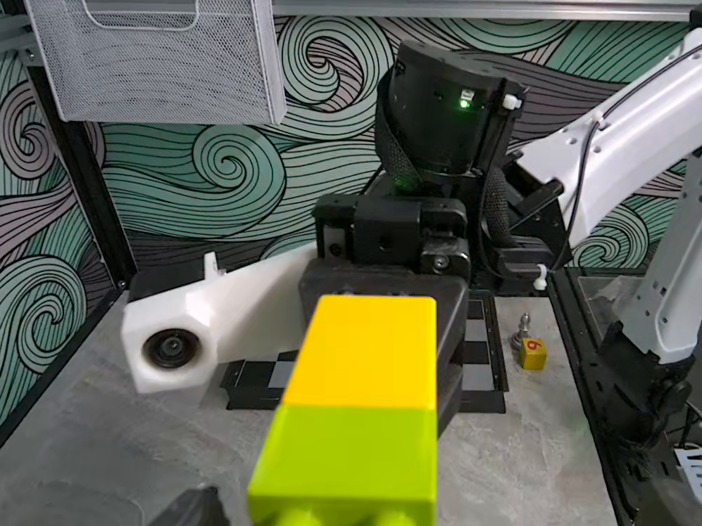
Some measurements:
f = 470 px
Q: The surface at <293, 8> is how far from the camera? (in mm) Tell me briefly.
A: Approximately 611 mm.
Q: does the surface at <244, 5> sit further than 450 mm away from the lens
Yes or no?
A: Yes.
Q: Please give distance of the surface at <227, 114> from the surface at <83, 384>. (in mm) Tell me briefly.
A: roughly 389 mm
